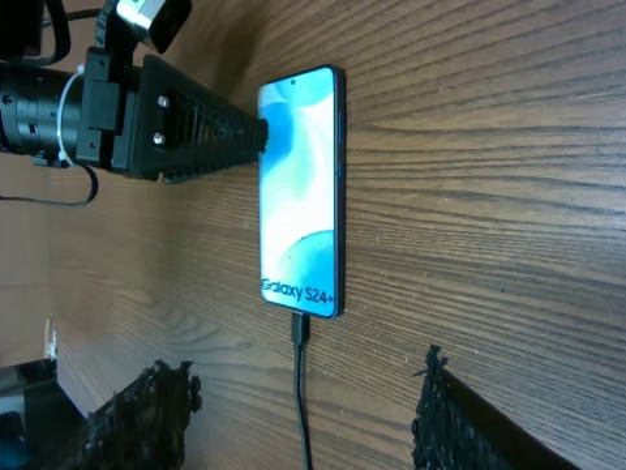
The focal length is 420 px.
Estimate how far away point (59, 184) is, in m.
0.744
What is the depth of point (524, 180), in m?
0.188
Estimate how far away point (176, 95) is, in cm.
24.6
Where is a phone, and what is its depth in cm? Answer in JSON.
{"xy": [301, 98], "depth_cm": 27.4}
